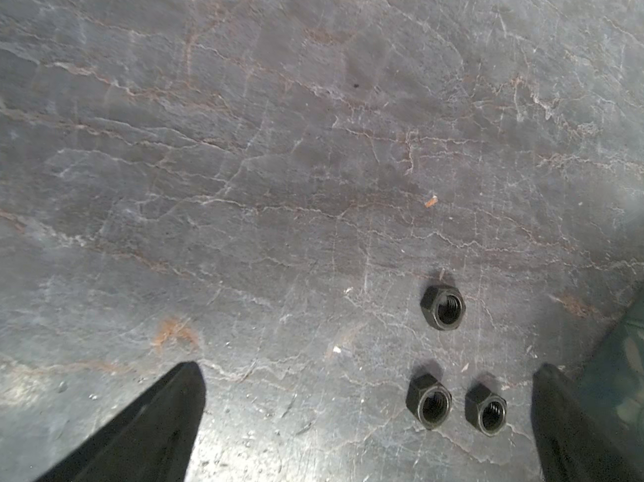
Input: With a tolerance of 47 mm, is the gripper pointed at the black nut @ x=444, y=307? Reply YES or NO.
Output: NO.
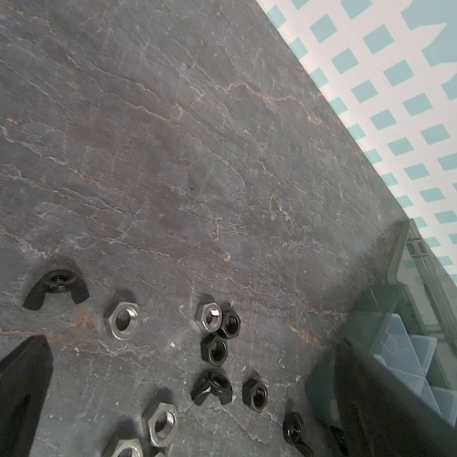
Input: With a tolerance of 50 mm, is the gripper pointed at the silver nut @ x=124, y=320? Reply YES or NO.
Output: NO.
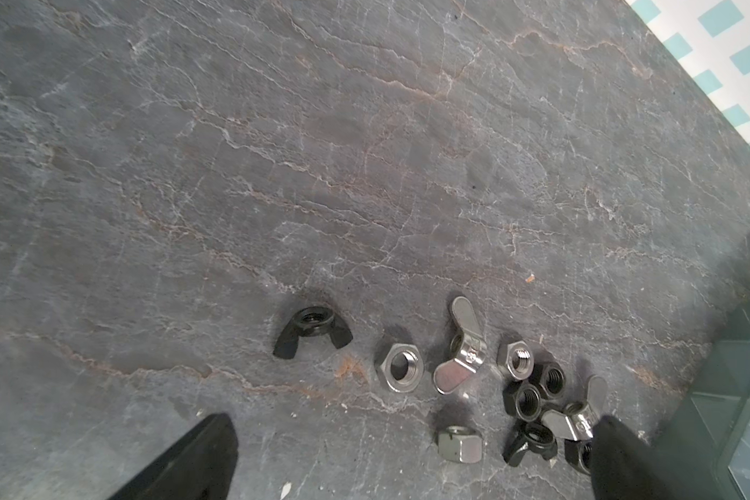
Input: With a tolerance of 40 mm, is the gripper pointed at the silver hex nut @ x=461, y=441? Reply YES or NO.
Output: NO.
